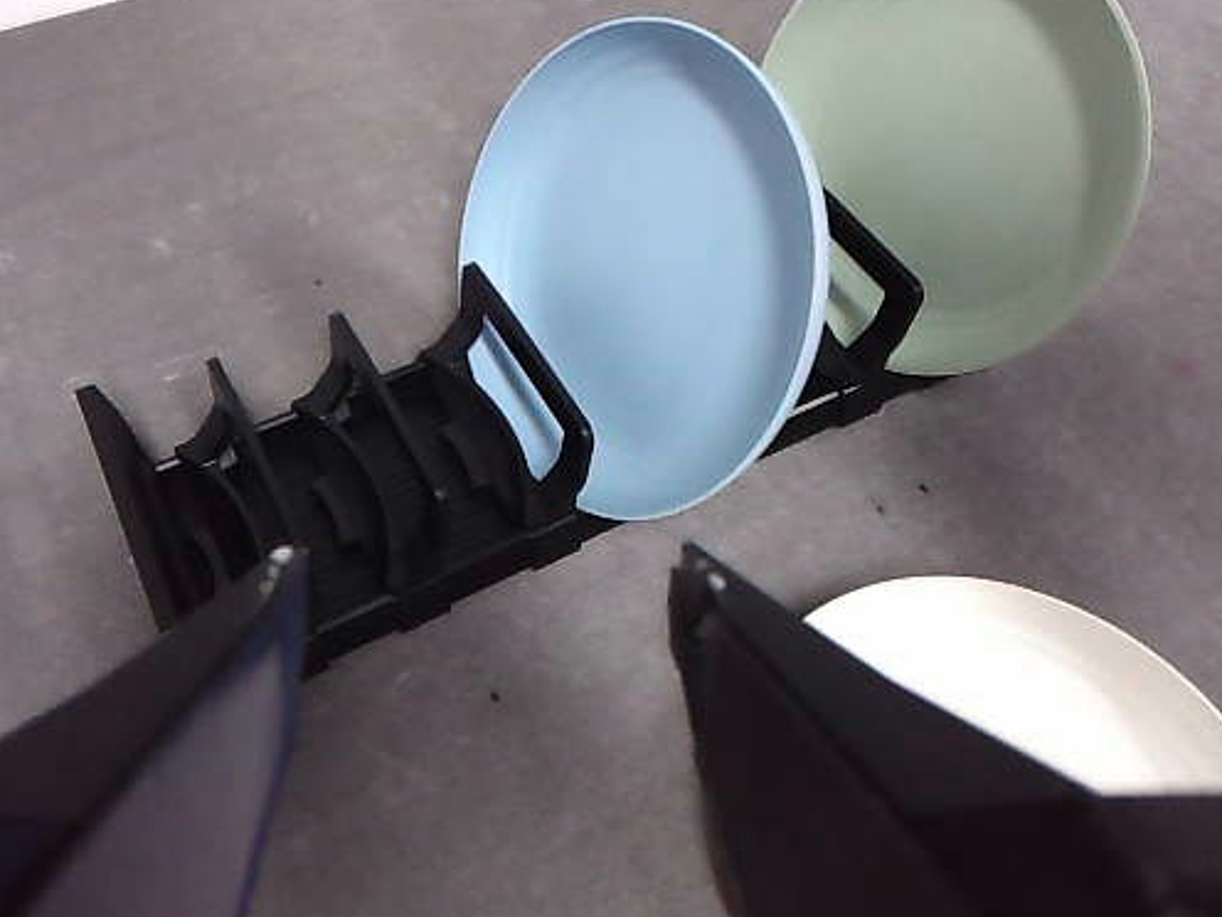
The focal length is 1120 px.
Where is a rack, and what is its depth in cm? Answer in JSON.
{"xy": [417, 462], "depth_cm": 42.8}
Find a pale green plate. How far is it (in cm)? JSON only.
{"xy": [954, 67], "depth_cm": 50.5}
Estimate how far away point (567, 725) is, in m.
0.443
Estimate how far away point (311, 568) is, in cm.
46.9
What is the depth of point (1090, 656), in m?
0.441
